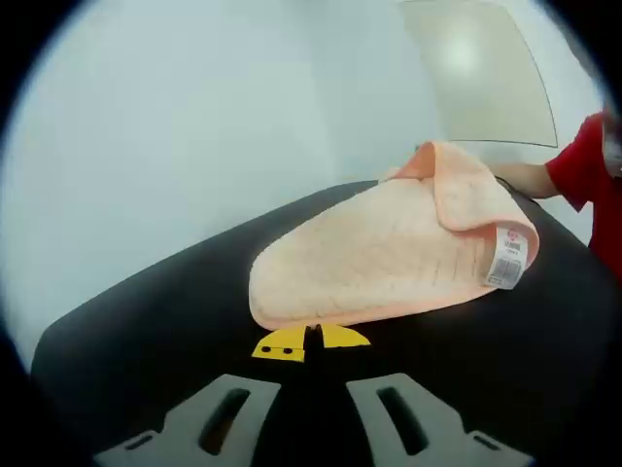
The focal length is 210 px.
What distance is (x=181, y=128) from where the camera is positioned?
13.14 inches

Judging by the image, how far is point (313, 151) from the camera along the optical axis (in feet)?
2.55

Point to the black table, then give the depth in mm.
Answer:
(175,311), 156 mm

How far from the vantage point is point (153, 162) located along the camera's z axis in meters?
0.29

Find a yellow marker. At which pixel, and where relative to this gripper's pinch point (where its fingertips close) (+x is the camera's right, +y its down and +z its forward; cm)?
(293, 338), offset (-0.8, -0.1, -3.3)

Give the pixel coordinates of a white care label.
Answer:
(509, 257)

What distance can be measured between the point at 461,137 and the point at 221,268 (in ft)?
3.06

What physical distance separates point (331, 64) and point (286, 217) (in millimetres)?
822

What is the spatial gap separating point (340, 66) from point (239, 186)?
759 millimetres

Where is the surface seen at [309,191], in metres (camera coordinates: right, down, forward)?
(-0.026, -0.167, 0.765)

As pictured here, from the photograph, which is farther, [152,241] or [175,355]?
[152,241]

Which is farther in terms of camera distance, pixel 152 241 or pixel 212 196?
pixel 212 196

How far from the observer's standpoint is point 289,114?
63.9 centimetres

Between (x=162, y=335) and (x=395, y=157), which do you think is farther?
(x=395, y=157)

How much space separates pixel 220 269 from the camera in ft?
0.80

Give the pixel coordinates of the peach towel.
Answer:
(389, 253)

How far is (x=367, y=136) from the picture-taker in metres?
0.83

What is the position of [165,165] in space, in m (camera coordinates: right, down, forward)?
(-0.308, -0.142, 0.320)

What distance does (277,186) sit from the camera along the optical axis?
618mm

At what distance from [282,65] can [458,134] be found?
75.3cm

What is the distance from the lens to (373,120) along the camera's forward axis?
0.78 m
